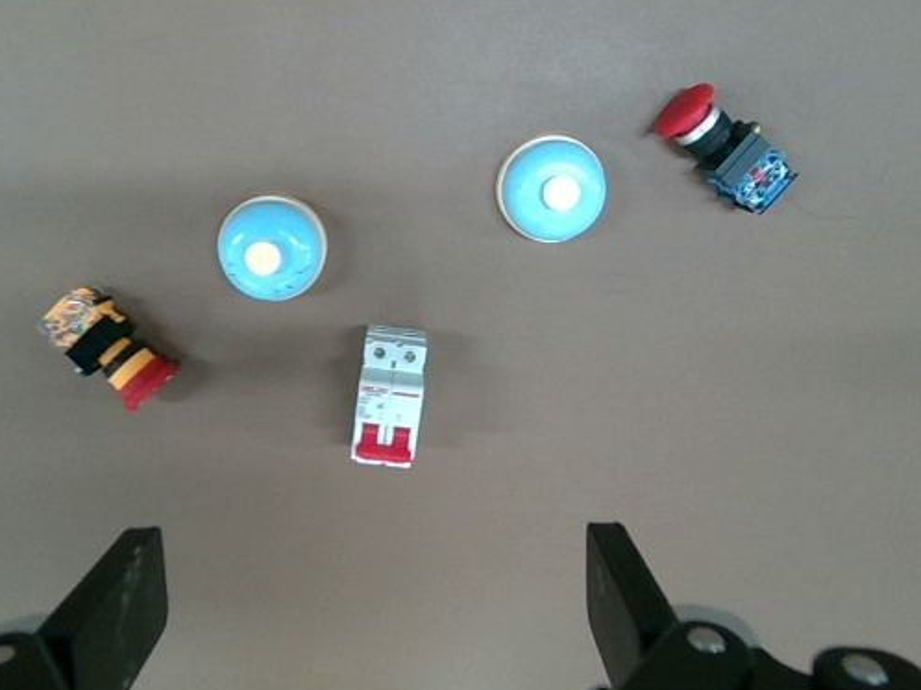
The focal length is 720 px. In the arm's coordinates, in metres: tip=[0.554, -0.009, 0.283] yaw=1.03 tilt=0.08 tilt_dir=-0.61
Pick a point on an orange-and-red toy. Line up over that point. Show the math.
Orange-and-red toy: at (82, 324)
Going straight down, the gripper lands at: (402, 284)
Error right in the image ≈ -0.188 m
Error up in the image ≈ -0.016 m
Image right, in the arm's axes = (cos(yaw), sin(yaw)) = (cos(1.03), sin(1.03)) = (0.515, 0.857)
Image up, in the arm's axes = (-sin(yaw), cos(yaw)) = (-0.857, 0.515)
Move = error right · image right + error up · image up = -0.188 · (0.515, 0.857) + (-0.016) · (-0.857, 0.515) = (-0.083, -0.169) m
Target = tip + move = (0.554, -0.009) + (-0.083, -0.169) = (0.471, -0.178) m
Length of the move = √((-0.083)² + (-0.169)²) = 0.188 m
Lined up to begin with (within 0.02 m)? 0.188 ≥ 0.02, so no
